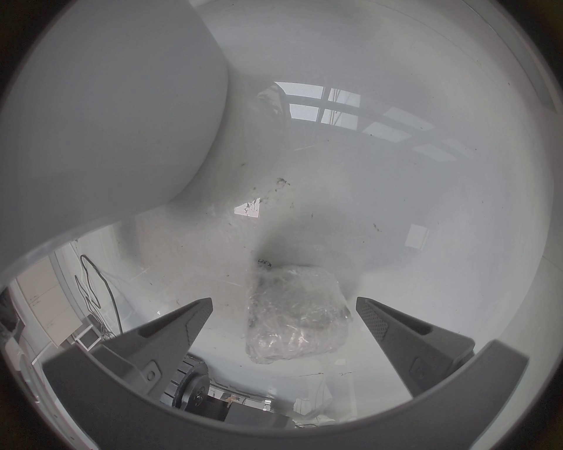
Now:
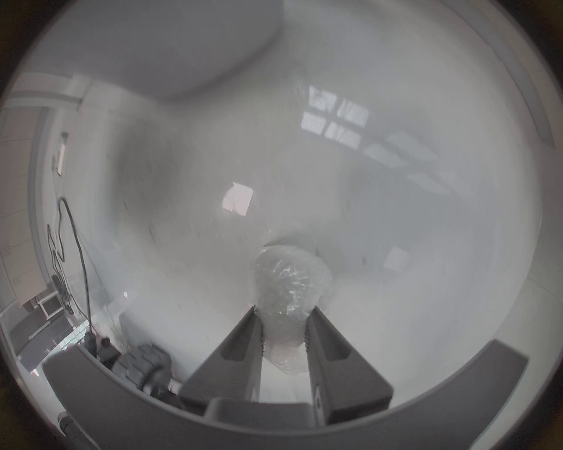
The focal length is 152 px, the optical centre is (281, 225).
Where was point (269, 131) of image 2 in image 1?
[245, 236]
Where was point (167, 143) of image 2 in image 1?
[167, 244]
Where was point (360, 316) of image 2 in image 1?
[354, 347]
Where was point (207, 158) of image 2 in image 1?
[203, 259]
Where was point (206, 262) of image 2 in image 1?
[226, 324]
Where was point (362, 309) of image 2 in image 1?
[353, 343]
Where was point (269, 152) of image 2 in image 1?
[250, 254]
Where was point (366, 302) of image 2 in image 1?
[356, 339]
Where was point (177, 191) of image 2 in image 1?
[189, 281]
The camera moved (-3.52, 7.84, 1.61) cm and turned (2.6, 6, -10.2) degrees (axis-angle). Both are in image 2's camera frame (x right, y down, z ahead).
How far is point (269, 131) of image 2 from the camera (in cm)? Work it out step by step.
Same point in image 1: (245, 236)
Lens distortion: too large to triangulate
Estimated depth ≈ 10.3 cm
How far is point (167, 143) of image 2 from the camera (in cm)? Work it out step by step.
Same point in image 1: (167, 244)
Lens distortion: too large to triangulate
Estimated depth ≈ 10.9 cm
